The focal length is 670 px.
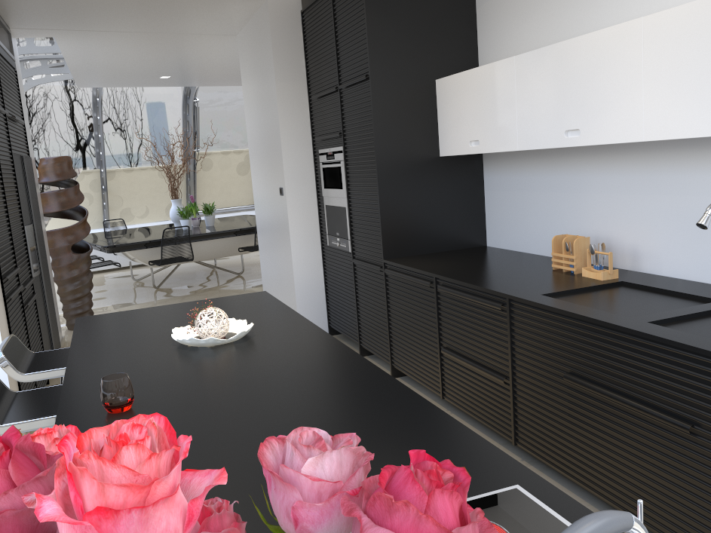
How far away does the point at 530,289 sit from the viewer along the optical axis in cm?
325

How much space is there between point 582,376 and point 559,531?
1.67 m

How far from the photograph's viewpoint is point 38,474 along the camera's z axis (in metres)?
0.27

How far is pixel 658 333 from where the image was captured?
237cm

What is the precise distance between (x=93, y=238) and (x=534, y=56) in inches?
293

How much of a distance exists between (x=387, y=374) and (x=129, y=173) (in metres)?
10.5

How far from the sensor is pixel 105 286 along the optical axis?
9.82 meters

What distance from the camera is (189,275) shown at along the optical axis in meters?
10.3

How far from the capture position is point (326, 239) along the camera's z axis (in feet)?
19.0

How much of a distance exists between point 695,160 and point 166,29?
4.98 metres

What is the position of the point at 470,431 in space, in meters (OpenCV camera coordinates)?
(0.28, 0.41, 1.66)

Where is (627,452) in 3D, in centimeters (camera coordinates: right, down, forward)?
(104, 71, 256)

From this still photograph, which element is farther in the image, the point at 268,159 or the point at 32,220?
the point at 268,159

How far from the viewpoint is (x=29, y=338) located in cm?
458

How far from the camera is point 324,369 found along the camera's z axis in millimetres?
2252

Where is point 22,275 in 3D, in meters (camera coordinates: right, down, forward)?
(-2.38, 0.06, 4.75)

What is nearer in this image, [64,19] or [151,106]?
[64,19]

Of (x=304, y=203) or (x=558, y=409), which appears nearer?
(x=558, y=409)

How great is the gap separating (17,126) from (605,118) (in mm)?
4626

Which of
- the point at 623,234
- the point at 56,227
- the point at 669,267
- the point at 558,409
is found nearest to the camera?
the point at 558,409

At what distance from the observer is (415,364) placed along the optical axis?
4.33 metres

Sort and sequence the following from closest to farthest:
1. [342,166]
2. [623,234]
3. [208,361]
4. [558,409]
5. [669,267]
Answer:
[208,361]
[558,409]
[669,267]
[623,234]
[342,166]

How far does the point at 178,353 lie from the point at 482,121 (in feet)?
7.91
